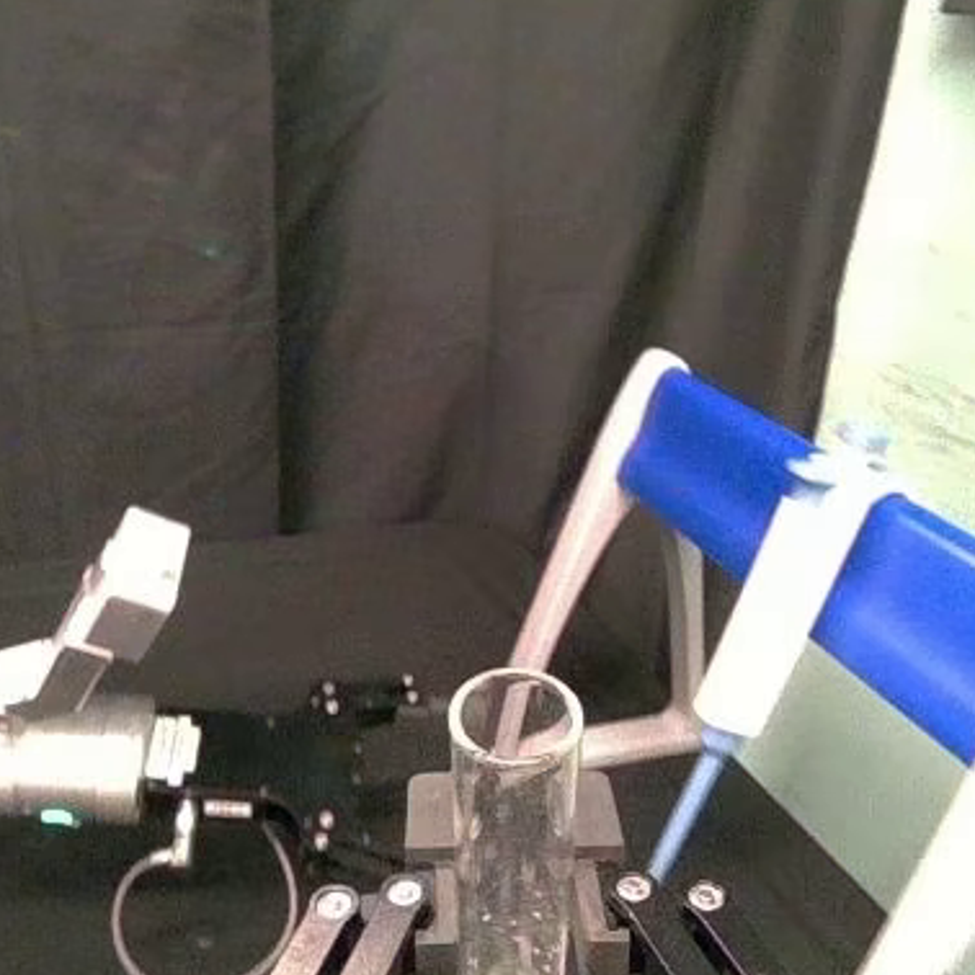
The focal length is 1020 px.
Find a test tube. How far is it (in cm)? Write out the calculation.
Position in the image: (517, 718)
Endpoints: (457, 839), (573, 839)
Size in pixels = 573 - 457 = 116 px
Actual size ≈ 1.8 cm
Distance from the camera = focal length · actual size / size in pixels = 1020 · 1.8 / 116 = 15.8 cm
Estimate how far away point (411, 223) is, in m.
0.815
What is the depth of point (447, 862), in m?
0.164
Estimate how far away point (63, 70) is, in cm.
67.5
